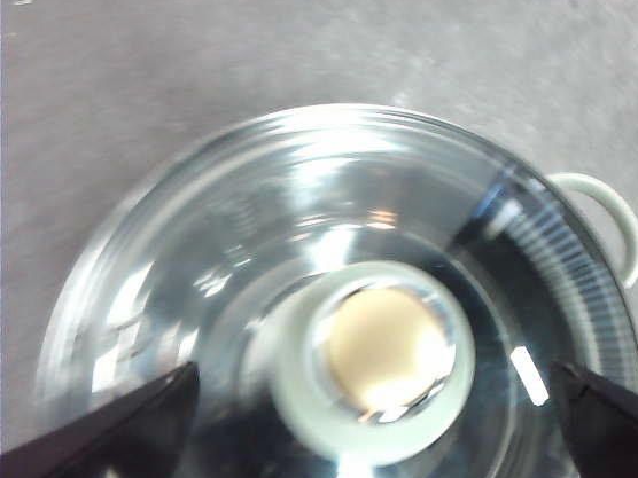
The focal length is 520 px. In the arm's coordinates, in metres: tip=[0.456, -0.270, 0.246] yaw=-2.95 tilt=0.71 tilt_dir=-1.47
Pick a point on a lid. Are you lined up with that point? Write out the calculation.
Lid: at (373, 282)
Spot straight below the gripper: (366, 394)
Error right in the picture: about 0.003 m
Error up in the picture: about 0.039 m
Picture right, in the arm's axes = (cos(yaw), sin(yaw)) = (cos(-2.95), sin(-2.95)) = (-0.982, -0.190)
Picture up, in the arm's axes = (-sin(yaw), cos(yaw)) = (0.190, -0.982)
Move = error right * picture right + error up * picture up = 0.003 * (-0.982, -0.190) + 0.039 * (0.190, -0.982) = (0.004, -0.039) m
Target = tip + move = (0.456, -0.270) + (0.004, -0.039) = (0.460, -0.309) m
Distance to move = sqrt(0.004^2 + (-0.039)^2) = 0.039 m
Lined up (within 0.02 m)? 0.039 >= 0.02, so no
